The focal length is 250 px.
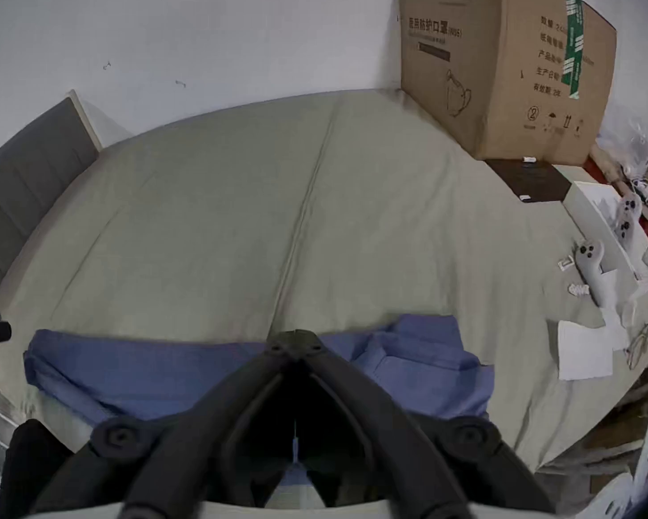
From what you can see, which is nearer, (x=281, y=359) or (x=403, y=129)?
(x=281, y=359)

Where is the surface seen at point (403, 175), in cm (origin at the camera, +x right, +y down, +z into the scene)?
(16.5, -16.6, 47.8)

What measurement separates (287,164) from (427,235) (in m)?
0.331

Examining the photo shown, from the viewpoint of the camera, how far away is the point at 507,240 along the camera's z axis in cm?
36.2

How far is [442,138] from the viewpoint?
57.5 centimetres

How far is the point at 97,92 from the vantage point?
2.126 ft

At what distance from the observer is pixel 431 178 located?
0.468 meters

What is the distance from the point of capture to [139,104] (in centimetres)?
76.7

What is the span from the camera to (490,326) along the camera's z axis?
0.283 metres

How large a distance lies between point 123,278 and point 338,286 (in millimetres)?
377

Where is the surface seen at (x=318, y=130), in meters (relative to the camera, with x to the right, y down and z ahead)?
(-0.009, -0.345, 0.623)

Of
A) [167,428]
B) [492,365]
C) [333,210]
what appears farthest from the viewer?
[333,210]

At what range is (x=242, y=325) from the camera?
1.008 feet

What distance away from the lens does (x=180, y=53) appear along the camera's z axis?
2.118 feet

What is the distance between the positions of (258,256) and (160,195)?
0.349 m

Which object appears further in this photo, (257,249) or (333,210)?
(333,210)

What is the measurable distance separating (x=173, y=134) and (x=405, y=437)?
3.442 feet

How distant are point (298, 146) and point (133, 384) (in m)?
0.592

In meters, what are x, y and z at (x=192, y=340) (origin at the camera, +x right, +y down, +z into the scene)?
(-0.169, 0.112, 0.293)

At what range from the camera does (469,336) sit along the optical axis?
0.279 meters

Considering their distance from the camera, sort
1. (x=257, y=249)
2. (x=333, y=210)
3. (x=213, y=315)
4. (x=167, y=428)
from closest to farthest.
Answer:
(x=167, y=428), (x=213, y=315), (x=257, y=249), (x=333, y=210)

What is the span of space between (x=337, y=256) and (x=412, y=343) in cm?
16.3

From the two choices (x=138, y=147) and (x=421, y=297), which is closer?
(x=421, y=297)
